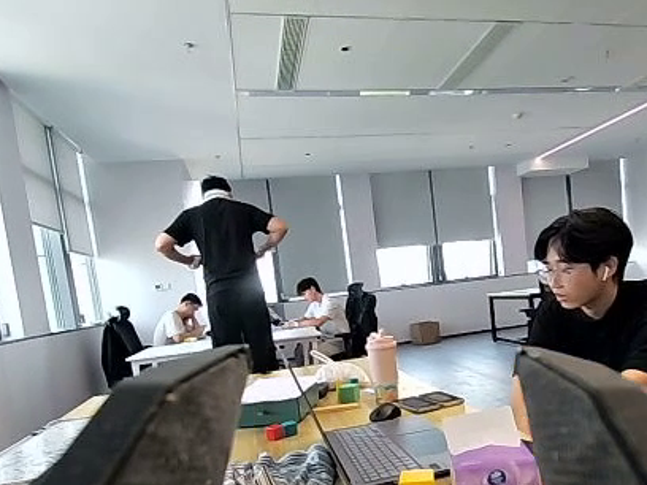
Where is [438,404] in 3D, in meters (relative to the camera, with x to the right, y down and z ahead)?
(0.263, 0.372, 1.041)

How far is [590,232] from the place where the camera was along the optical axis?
3.372 feet

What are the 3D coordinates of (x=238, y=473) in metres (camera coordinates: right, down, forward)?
(-0.134, 0.360, 0.720)

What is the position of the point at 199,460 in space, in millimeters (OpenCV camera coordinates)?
(-20, 35, 74)

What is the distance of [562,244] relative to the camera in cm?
104.7

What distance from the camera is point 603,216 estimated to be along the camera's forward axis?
1.048m

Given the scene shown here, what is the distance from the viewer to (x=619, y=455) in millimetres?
56

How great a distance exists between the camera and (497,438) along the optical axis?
0.659 m

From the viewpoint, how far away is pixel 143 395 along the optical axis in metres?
0.068

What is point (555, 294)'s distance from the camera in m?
1.080

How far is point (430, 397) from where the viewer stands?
111.6cm

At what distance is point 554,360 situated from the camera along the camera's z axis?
3.08 inches
